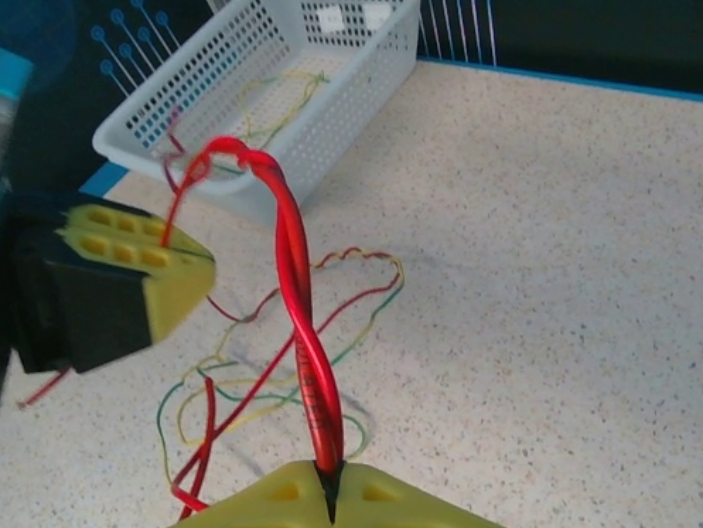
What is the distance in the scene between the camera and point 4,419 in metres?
0.533

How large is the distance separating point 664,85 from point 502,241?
0.775 ft

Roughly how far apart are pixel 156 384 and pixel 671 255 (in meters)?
0.445

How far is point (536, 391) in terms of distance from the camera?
1.292 feet

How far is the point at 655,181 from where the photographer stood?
471mm

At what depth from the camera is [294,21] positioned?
2.448 ft

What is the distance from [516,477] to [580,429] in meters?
0.053

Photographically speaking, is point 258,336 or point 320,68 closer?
point 258,336

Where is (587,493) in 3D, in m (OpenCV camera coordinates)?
(0.147, 0.143, 0.344)

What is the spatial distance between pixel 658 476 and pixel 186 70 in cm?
62.3

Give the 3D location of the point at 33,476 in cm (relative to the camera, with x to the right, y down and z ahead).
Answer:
(-29.0, 19.3, 47.9)

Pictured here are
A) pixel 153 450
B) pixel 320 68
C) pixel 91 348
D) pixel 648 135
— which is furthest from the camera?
pixel 320 68

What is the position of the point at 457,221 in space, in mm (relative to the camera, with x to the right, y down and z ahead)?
(96, -38, 511)

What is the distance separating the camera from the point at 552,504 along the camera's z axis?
1.135 feet

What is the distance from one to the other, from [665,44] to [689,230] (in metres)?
0.193

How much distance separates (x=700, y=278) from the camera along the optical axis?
40.9cm

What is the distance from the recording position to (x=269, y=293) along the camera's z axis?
52.8 cm

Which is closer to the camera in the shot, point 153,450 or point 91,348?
point 91,348

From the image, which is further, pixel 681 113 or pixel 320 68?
pixel 320 68

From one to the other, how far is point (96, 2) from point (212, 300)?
45.6 centimetres

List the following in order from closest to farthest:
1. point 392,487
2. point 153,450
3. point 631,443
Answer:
point 392,487 → point 631,443 → point 153,450

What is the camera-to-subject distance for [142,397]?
0.497 m

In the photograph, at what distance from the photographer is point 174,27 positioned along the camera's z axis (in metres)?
0.808
